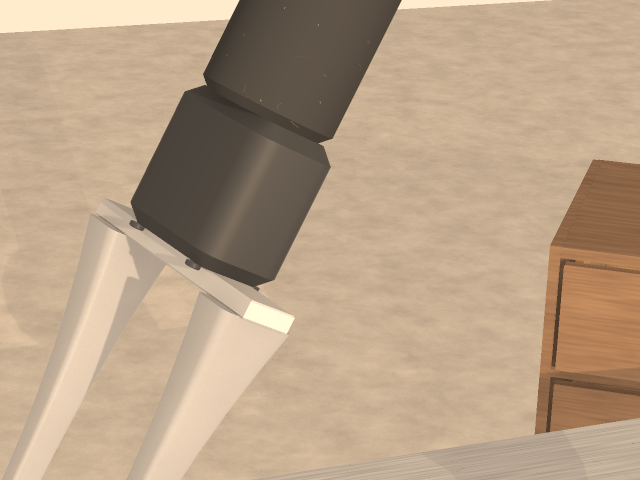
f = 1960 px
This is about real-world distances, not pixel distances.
- line length the spot at (x=295, y=315) to the spot at (x=405, y=359): 24cm
- depth of the spot at (x=145, y=151): 406cm
- viewer distance to the spot at (x=88, y=347): 62cm
- the spot at (x=526, y=400) distance from lens: 293cm
- depth at the spot at (x=96, y=402): 287cm
- range to the spot at (x=125, y=393): 290cm
